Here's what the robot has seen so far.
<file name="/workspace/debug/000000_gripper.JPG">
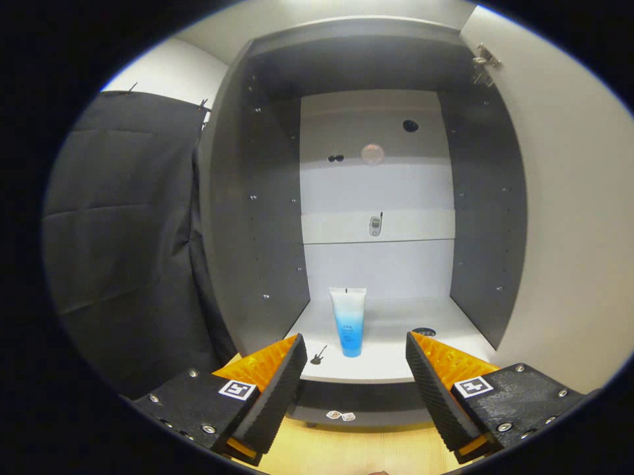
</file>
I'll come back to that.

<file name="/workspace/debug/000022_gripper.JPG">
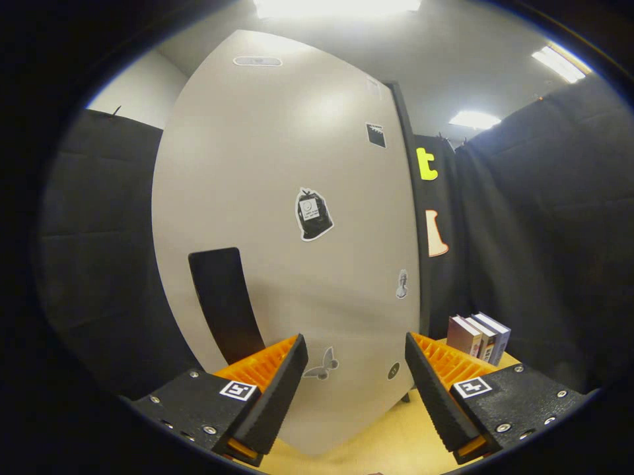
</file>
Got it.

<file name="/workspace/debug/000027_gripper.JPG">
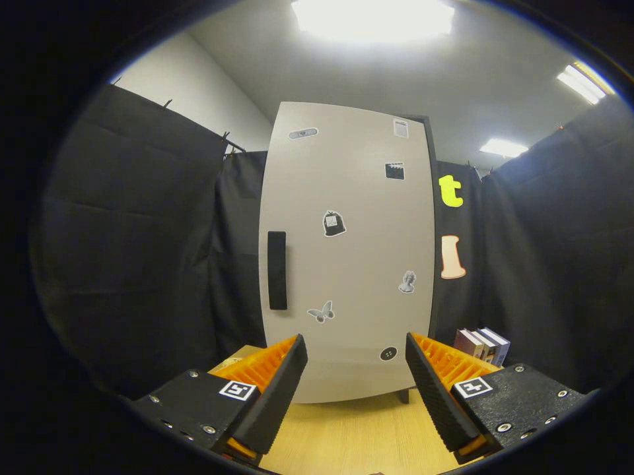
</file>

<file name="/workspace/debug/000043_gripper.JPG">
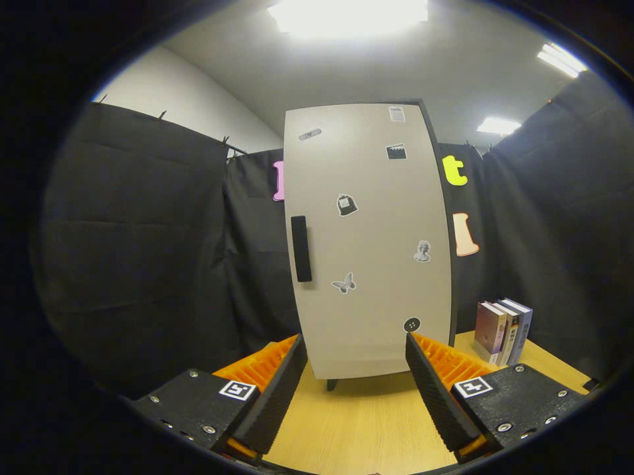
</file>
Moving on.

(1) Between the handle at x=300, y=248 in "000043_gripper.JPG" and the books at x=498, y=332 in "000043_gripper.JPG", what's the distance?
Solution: 60.2 centimeters
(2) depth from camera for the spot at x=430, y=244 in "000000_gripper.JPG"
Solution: 40.9 centimeters
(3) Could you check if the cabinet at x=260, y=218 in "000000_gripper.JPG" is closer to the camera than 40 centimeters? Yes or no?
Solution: Yes
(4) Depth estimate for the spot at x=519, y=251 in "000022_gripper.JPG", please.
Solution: 66.8 centimeters
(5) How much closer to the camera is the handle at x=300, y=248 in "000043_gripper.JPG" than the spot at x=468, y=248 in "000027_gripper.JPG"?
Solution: 72.5 centimeters
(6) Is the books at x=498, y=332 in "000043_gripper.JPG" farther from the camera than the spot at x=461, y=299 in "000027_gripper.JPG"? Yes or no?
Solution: No
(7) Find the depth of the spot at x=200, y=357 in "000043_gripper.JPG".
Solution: 78.2 centimeters
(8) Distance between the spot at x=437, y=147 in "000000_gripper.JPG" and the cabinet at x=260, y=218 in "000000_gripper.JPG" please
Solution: 40.7 centimeters
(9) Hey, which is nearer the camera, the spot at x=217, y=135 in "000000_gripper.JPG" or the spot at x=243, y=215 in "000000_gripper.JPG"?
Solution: The spot at x=217, y=135 in "000000_gripper.JPG"
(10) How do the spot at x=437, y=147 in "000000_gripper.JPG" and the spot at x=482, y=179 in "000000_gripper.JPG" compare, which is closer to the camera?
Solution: The spot at x=482, y=179 in "000000_gripper.JPG"
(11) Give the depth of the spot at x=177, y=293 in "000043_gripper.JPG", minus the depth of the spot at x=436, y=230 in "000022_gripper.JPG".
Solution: -29.3 centimeters
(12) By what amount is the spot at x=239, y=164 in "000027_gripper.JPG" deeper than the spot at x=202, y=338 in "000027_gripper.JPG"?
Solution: 24.4 centimeters
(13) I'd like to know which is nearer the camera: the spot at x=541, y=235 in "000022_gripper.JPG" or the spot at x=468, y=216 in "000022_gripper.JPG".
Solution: The spot at x=541, y=235 in "000022_gripper.JPG"
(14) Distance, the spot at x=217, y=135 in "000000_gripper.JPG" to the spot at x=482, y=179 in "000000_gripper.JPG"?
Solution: 37.2 centimeters
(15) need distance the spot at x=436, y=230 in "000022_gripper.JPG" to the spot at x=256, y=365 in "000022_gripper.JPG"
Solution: 124.7 centimeters
